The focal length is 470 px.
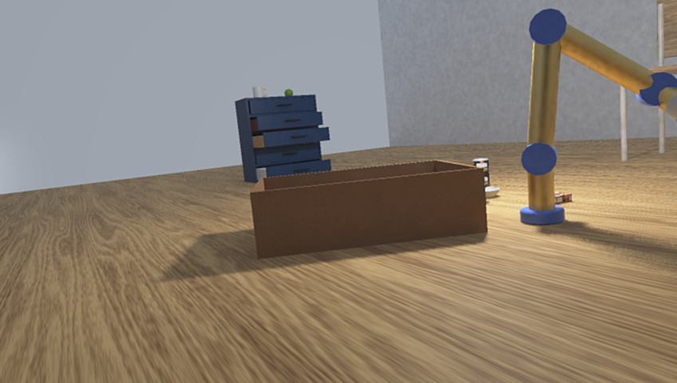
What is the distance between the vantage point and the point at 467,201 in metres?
1.221

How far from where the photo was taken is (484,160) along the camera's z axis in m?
2.001

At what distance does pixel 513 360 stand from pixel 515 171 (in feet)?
6.688

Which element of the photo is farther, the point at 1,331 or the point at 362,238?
the point at 362,238

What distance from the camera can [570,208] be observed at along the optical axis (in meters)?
1.429

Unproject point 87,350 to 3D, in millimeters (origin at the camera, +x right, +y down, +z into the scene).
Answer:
(-389, 247, 731)

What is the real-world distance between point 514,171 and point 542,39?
4.611 ft

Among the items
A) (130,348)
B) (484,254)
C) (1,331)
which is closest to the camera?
(130,348)

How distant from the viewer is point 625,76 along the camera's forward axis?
1231 mm

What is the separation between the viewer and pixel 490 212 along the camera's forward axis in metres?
1.484

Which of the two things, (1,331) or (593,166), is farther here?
(593,166)

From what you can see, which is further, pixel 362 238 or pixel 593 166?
pixel 593 166

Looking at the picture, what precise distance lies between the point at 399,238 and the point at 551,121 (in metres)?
0.502

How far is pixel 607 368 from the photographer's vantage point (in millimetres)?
543

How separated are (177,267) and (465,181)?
76.2 centimetres

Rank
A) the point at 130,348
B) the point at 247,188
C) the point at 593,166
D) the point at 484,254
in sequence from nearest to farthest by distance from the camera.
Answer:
the point at 130,348, the point at 484,254, the point at 593,166, the point at 247,188

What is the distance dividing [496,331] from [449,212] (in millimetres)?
580

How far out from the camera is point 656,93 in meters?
1.231

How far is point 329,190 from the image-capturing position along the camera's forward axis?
1183 millimetres

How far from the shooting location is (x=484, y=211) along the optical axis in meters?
1.229

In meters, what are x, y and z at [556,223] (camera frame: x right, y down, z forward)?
(0.578, 0.083, 1.248)

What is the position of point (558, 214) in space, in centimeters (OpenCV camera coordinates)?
(58.1, 6.0, 124.7)

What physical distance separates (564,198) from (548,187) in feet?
1.015
